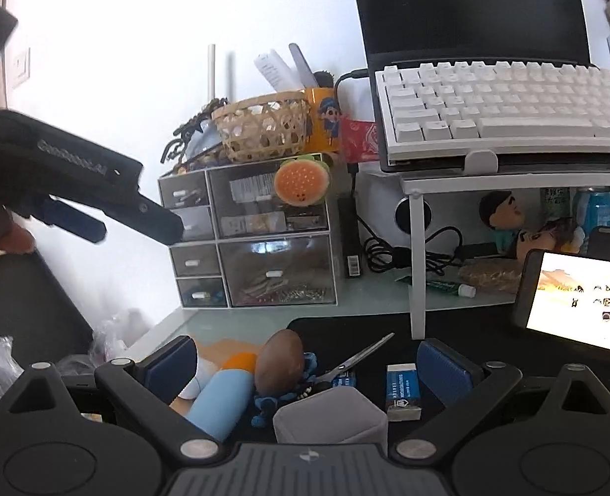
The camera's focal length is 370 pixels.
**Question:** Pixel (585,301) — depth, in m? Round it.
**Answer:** Approx. 0.24 metres.

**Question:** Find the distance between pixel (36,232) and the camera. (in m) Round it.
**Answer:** Approx. 0.73 metres.

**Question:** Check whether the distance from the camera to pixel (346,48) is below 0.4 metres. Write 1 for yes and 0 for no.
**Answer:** 0

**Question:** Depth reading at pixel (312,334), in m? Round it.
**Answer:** Approx. 0.37 metres.

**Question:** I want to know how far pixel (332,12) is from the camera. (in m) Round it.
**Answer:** Approx. 0.47 metres.

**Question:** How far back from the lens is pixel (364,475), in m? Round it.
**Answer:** Approx. 0.05 metres.

